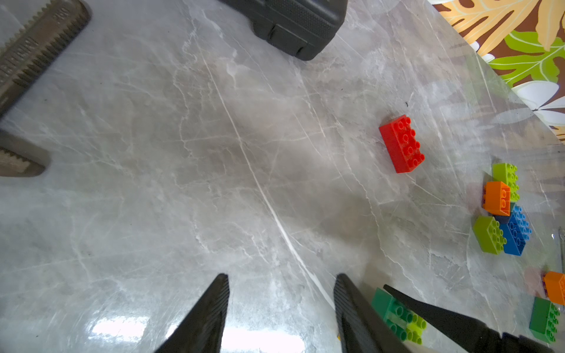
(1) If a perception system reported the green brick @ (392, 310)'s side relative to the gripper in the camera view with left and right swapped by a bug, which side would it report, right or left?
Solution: left
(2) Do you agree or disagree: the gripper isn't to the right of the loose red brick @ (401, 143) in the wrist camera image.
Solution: agree
